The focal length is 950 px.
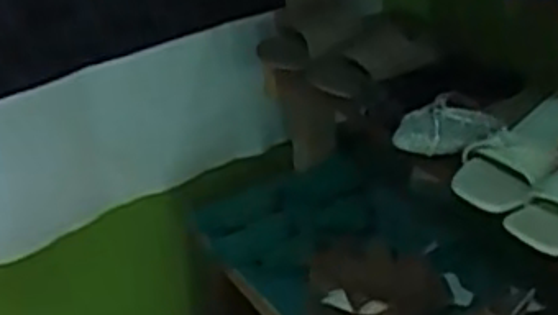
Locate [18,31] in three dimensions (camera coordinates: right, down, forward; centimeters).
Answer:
(-30.9, -14.9, 113.2)

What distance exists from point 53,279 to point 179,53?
0.359m

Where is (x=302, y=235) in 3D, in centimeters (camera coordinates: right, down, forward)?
(3.2, 10.4, 127.0)

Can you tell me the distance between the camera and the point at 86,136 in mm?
1223

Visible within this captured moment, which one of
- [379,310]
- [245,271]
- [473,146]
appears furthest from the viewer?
[245,271]

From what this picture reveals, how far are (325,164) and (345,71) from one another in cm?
25.4

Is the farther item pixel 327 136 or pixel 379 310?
pixel 327 136

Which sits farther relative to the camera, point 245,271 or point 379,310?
point 245,271

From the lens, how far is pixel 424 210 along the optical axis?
49.08 inches

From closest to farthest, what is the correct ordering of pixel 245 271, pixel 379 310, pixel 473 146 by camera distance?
pixel 473 146 < pixel 379 310 < pixel 245 271

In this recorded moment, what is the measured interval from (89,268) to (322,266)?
12.81 inches

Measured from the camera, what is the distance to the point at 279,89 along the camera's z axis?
4.088 feet

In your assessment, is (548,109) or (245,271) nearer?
(548,109)

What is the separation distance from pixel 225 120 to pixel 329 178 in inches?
6.98

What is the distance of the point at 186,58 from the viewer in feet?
3.956

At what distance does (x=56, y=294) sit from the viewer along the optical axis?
1.301 metres

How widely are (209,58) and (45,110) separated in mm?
214

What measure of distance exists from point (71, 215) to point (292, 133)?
327 millimetres

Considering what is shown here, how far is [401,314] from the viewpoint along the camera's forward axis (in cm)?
114.4

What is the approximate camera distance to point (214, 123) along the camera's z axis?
4.253 ft

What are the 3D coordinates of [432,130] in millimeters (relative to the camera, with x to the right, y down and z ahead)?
(163, -29, 1004)

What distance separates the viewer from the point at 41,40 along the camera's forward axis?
1137 mm

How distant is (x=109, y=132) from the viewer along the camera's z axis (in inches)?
48.63
